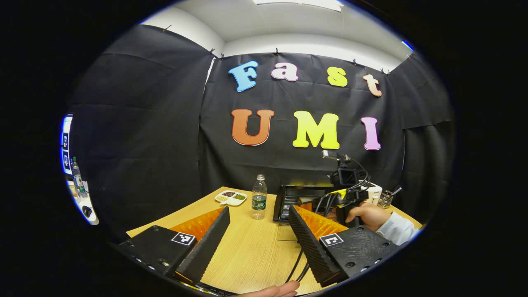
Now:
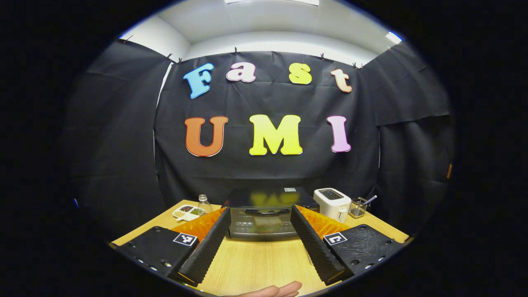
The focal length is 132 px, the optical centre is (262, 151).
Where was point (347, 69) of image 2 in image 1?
[376, 74]
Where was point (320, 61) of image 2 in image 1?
[353, 66]
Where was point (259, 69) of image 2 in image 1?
[300, 70]
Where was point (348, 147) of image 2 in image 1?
[378, 146]
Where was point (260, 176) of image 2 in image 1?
[301, 167]
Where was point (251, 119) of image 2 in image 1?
[295, 114]
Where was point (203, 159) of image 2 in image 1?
[249, 148]
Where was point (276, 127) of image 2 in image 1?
[317, 123]
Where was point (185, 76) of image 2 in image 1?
[231, 71]
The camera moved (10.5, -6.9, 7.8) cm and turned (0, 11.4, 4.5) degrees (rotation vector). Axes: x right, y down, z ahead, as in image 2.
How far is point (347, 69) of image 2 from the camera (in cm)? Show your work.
In image 1: (376, 74)
Lens distortion: too large to triangulate
Depth by eye ≈ 78.2 cm
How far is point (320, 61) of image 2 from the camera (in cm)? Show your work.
In image 1: (353, 66)
Lens distortion: too large to triangulate
Depth by eye ≈ 84.3 cm
